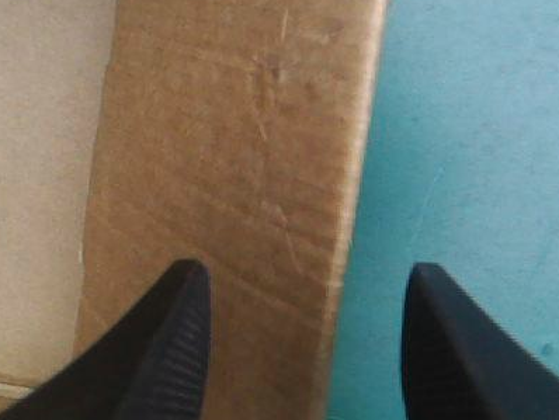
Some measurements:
Input: my fingertips and the box at (94, 101), less than 6 centimetres apart? Write 1 for yes and 0 for no.
Output: 0
